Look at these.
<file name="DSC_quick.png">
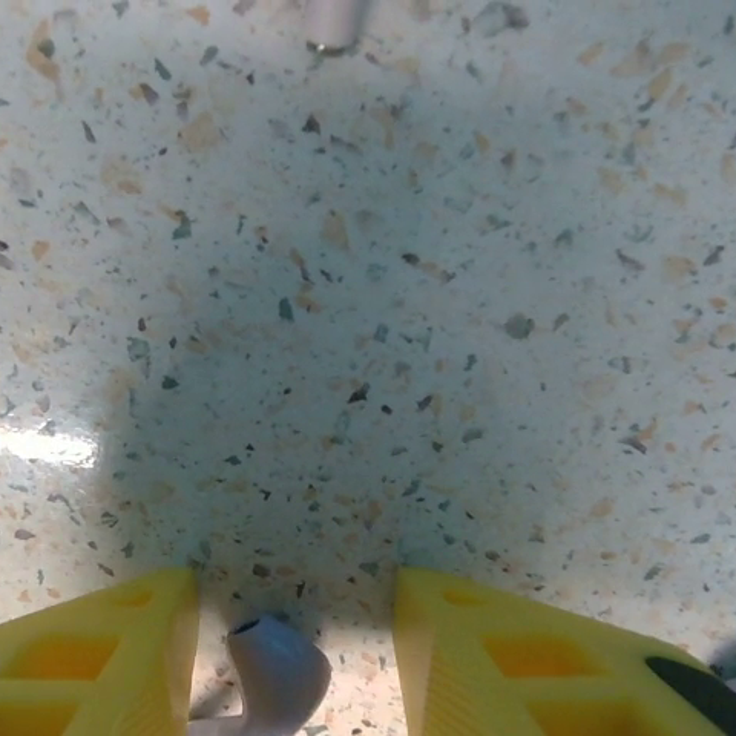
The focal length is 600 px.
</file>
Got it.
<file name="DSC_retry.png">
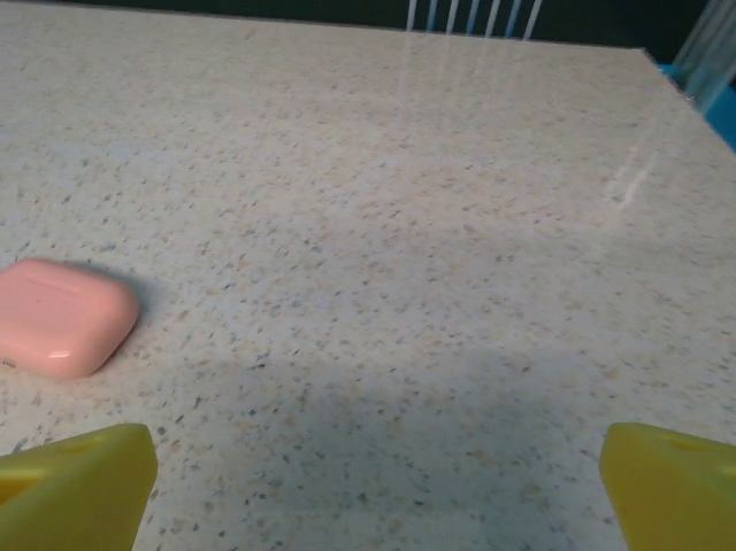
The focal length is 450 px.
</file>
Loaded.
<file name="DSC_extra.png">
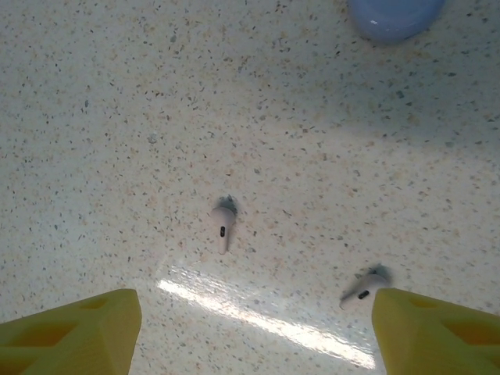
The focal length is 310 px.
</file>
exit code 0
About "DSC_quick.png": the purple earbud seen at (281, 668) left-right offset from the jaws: left: 0.2 cm
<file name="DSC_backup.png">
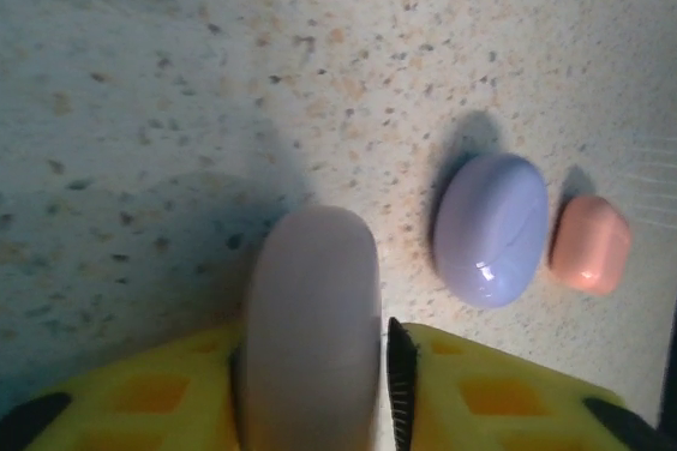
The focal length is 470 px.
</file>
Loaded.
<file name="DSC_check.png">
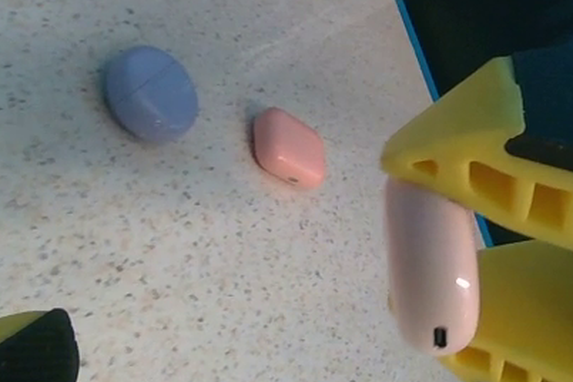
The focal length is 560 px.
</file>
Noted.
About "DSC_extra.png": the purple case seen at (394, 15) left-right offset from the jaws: right: 7.3 cm
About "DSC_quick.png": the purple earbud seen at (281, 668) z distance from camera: 8.9 cm
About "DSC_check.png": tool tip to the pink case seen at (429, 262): 3.8 cm
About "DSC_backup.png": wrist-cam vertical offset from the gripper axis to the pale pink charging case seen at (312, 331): up: 2.0 cm
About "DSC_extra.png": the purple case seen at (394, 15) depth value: 15.9 cm
